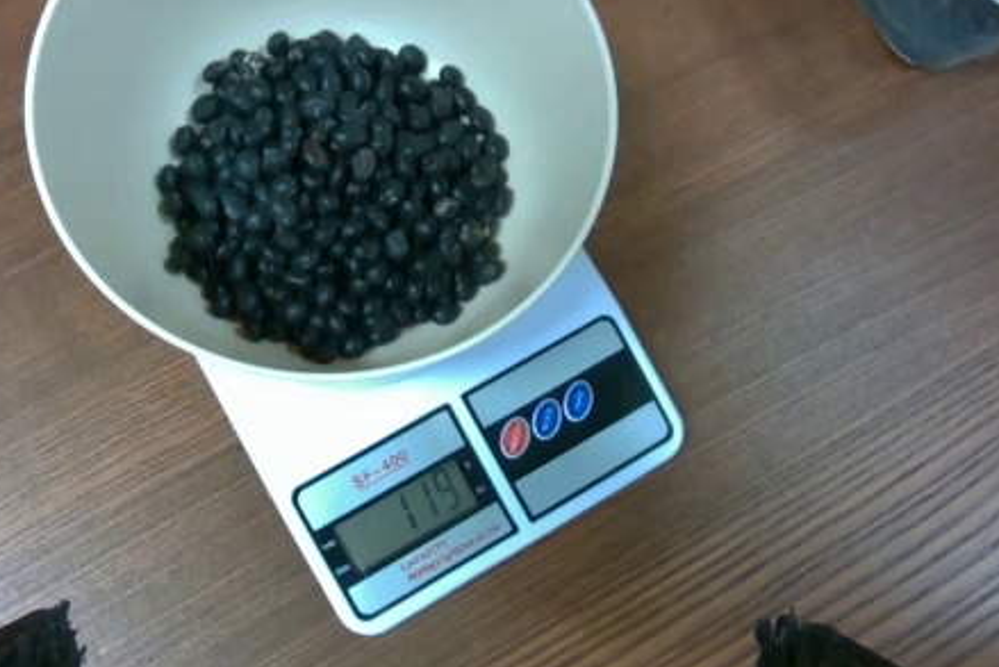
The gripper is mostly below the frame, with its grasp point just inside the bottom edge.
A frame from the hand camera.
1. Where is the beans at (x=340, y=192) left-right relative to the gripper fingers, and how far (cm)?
3.4 left
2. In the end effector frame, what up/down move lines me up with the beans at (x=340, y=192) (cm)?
2.2 up
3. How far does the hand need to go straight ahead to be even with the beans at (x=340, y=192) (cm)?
18.9
